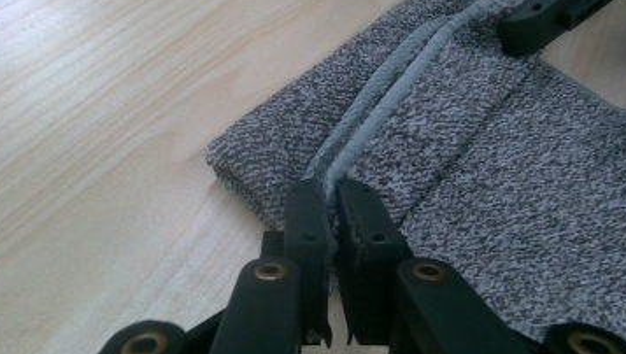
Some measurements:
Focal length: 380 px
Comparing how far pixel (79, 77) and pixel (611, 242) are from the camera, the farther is pixel (79, 77).
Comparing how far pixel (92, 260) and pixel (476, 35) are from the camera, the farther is pixel (476, 35).
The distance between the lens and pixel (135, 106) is 14 cm.
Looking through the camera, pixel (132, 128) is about 14 cm away.
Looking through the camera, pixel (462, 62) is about 14 cm away.
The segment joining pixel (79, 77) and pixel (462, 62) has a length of 15 cm.
